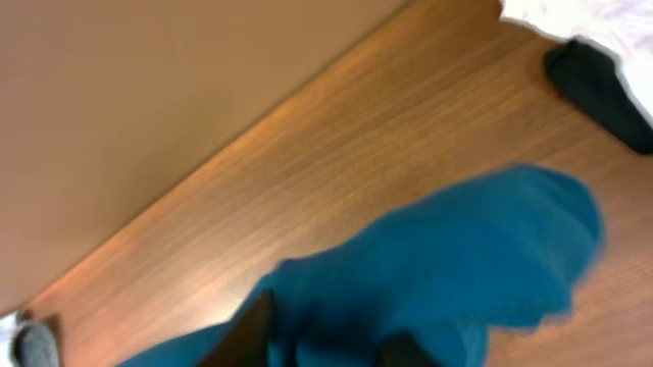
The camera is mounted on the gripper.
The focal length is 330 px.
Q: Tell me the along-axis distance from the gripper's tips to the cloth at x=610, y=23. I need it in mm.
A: Still 270 mm.
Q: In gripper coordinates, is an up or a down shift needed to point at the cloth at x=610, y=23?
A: To aim directly at the cloth at x=610, y=23, the end effector must shift, in its own frame, up.
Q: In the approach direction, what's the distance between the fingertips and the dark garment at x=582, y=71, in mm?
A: 264 mm from the fingertips.
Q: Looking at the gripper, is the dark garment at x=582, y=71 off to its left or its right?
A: Right, as far as I can tell.
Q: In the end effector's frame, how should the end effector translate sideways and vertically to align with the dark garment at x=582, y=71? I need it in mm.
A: The gripper should go 249 mm right and 37 mm up.
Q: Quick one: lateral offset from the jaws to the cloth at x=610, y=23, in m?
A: Roughly 0.266 m right.
